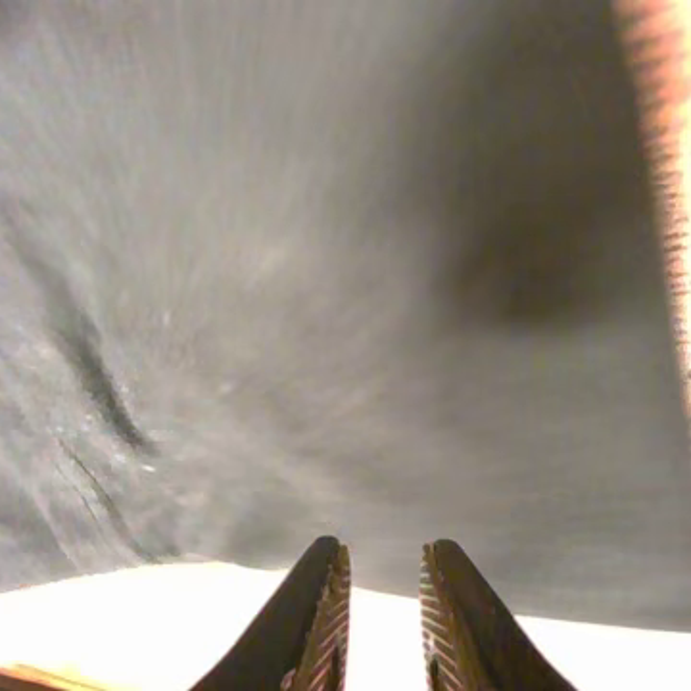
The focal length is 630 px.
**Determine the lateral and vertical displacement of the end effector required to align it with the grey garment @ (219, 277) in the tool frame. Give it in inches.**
left by 1.8 / up by 0.7

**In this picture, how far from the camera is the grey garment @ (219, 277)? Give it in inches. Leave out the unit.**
6.7

